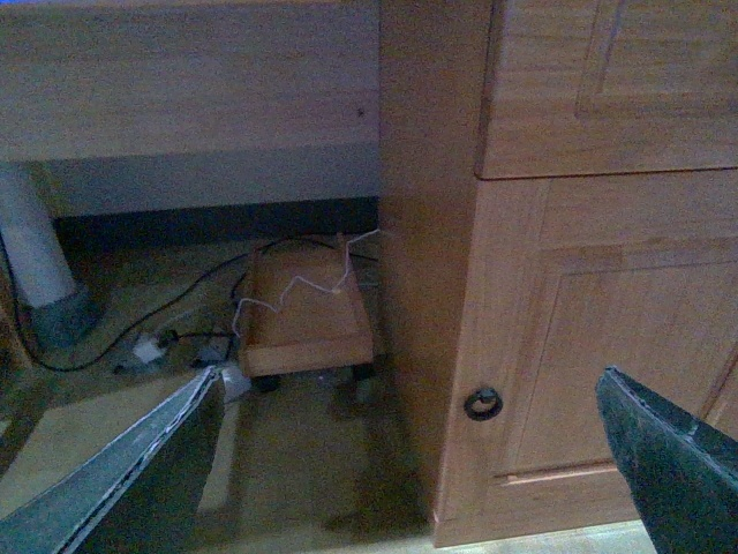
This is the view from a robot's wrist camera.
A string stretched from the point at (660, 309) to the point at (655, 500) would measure forty-four centimetres.
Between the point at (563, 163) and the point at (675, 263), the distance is seventeen centimetres.
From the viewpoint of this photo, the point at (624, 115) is thirty-four centimetres away.
